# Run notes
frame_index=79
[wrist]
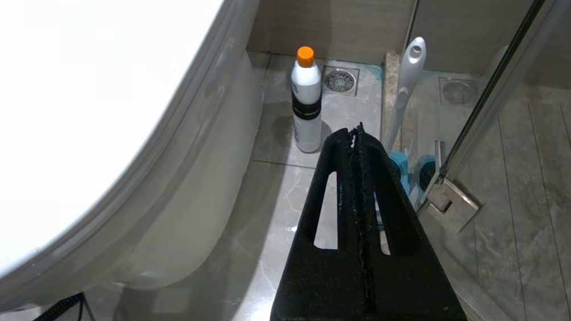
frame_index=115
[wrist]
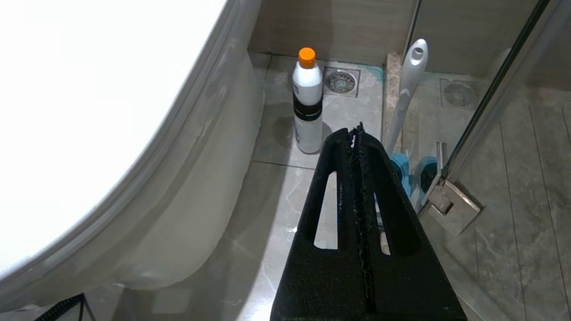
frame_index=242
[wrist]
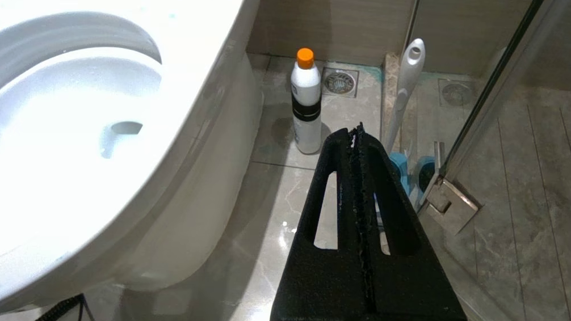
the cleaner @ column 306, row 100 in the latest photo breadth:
58 millimetres.
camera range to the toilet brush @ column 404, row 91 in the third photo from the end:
476 millimetres.
